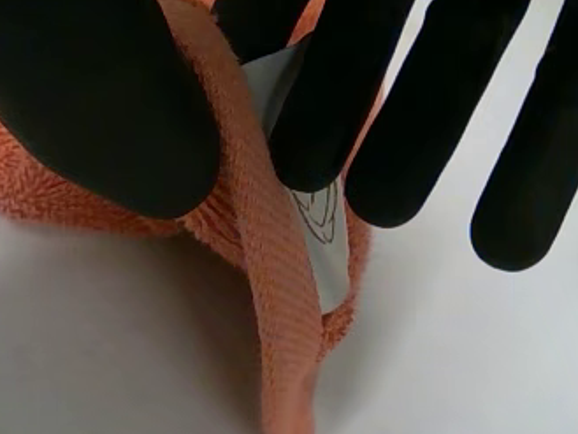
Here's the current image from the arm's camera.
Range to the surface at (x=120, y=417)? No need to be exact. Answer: 0.15 meters.
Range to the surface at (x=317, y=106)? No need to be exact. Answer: 0.13 meters.
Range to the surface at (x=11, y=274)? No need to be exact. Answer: 0.16 meters.
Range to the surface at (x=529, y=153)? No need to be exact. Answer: 0.12 meters.
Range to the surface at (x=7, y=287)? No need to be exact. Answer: 0.15 meters.
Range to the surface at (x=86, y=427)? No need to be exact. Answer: 0.15 meters.
